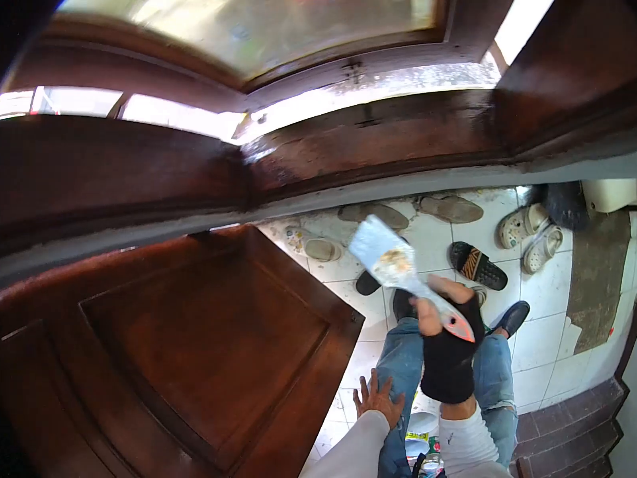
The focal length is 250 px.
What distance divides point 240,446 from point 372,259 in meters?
0.374

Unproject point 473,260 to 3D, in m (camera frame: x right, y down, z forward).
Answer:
(0.561, 0.072, 0.761)

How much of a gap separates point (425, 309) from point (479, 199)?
765 mm

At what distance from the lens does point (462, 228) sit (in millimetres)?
815

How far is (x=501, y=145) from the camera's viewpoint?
22.9 cm

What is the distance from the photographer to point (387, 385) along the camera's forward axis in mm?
534

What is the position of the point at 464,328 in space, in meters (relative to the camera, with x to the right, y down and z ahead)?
(0.156, 0.096, 0.218)

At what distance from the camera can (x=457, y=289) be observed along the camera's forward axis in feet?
0.768

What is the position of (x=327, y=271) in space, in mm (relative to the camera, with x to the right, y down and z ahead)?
(39, 135, 1028)

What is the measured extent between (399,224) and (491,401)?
27.10 inches

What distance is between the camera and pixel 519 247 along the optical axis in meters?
0.735

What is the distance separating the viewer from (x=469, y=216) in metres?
0.772

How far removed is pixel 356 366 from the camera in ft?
3.438

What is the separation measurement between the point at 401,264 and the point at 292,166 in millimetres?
199

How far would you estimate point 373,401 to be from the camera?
488 millimetres

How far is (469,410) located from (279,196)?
43.3 centimetres

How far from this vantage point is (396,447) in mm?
407
